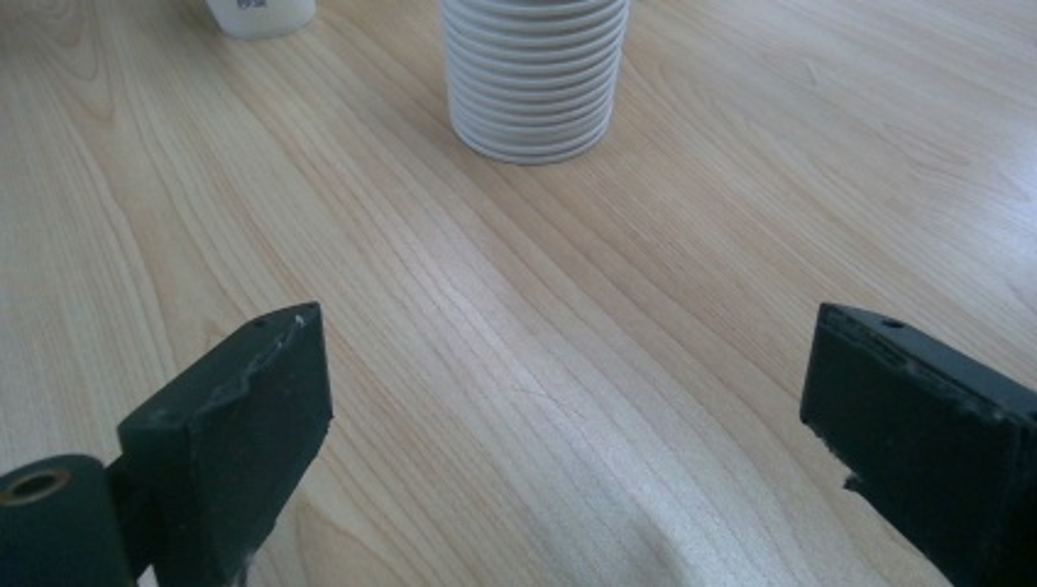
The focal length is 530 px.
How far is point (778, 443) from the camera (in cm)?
15.6
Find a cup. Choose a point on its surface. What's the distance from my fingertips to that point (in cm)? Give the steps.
Where the fingertips would meet: pixel (559, 323), depth ≈ 11.2 cm
Cup: pixel (534, 50), depth ≈ 18.5 cm
Ahead = object depth − fingertip depth = 18.5 − 11.2 = 7.3 cm
Right of the fingertips ≈ -0.3 cm
Down from the fingertips ≈ -9.1 cm
Straight-line distance = √(ahead² + right² + down²) = √(7.3² + (-0.3)² + (-9.1)²) = 11.7 cm
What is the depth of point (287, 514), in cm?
14.5
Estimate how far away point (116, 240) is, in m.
0.202
